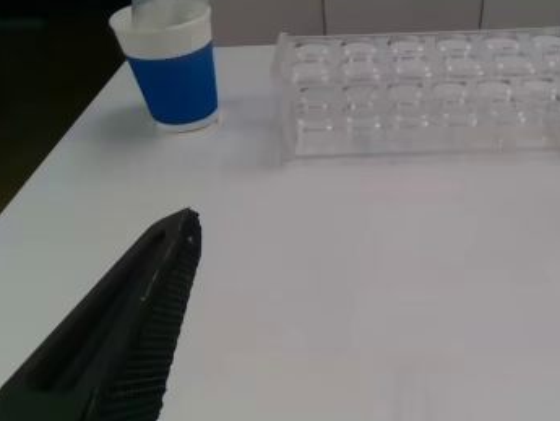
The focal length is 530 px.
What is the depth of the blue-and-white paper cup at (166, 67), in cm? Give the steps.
True size ≈ 6.4 cm
Edge pixels: (132, 71), (213, 64)
Size in the image = √((213 - 132)² + (71 - 64)²) = 81 px
Depth = focal length · true size / size in the image = 530 · 6.4 / 81 = 41.9 cm
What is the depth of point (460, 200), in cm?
36.7
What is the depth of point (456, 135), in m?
0.408
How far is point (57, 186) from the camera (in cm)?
40.1
